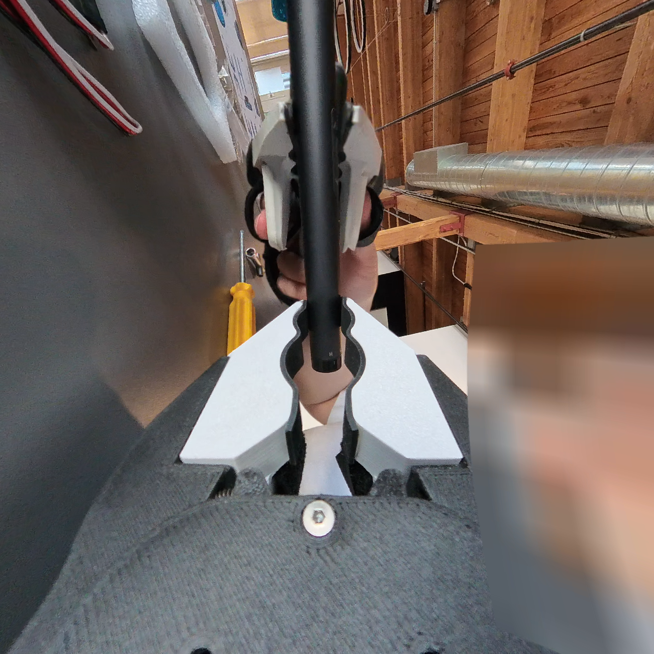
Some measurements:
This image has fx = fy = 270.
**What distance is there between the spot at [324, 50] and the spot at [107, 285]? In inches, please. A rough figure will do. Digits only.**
4

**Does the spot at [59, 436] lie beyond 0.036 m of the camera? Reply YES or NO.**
YES.

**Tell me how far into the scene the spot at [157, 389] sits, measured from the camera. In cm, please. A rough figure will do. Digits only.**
10

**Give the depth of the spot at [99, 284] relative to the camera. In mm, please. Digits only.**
88

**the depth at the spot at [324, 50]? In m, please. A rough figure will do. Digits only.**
0.10

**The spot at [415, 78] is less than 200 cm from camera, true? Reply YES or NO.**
NO.

